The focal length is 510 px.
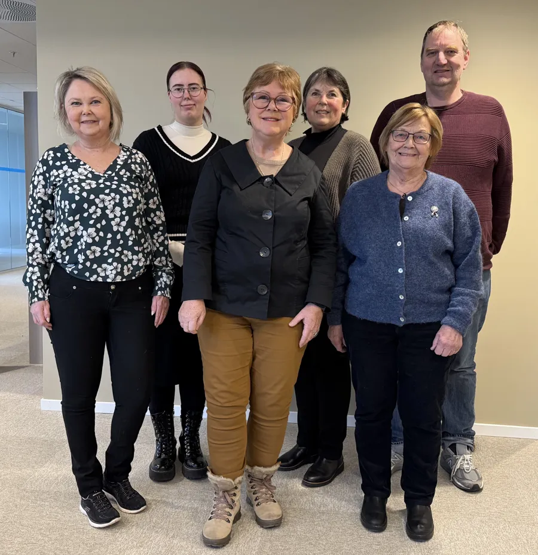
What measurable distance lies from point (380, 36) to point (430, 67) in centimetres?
68

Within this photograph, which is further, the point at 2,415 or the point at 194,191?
the point at 2,415

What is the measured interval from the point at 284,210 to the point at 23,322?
431 cm

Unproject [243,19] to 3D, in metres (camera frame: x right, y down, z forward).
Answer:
(-0.14, -1.38, 2.70)

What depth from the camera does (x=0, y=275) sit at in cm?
829

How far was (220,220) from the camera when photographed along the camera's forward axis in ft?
5.75

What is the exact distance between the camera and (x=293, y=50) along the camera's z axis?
270 centimetres

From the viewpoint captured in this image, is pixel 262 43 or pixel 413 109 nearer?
pixel 413 109

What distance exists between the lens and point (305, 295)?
1.81 metres

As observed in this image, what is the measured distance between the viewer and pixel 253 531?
189 cm

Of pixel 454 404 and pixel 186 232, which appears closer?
pixel 186 232

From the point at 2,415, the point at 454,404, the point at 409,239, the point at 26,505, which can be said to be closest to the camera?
the point at 409,239

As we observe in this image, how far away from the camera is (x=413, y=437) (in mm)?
1845

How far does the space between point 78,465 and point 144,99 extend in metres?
1.93

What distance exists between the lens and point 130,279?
1.80 metres

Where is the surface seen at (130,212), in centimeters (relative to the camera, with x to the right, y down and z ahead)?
(-49, -23, 178)

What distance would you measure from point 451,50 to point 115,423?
198 centimetres

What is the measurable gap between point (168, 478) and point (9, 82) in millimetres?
6665

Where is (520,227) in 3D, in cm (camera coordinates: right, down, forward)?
(132, -26, 266)

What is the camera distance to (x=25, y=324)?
200 inches

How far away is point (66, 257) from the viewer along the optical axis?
1.74 metres

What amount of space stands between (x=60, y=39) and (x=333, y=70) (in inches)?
65.4

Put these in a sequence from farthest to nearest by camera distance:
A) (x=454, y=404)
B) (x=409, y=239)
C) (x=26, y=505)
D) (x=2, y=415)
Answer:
(x=2, y=415) → (x=454, y=404) → (x=26, y=505) → (x=409, y=239)
